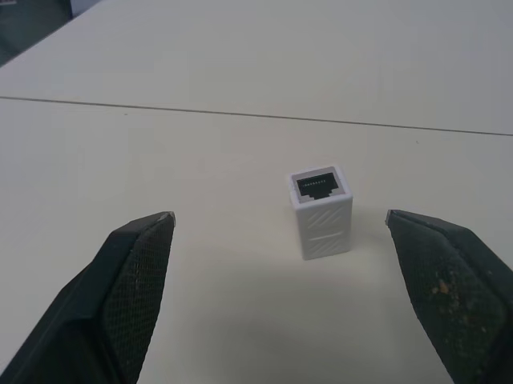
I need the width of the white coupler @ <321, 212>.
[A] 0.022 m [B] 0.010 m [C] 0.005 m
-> A
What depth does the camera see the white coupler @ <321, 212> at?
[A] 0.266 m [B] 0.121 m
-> B
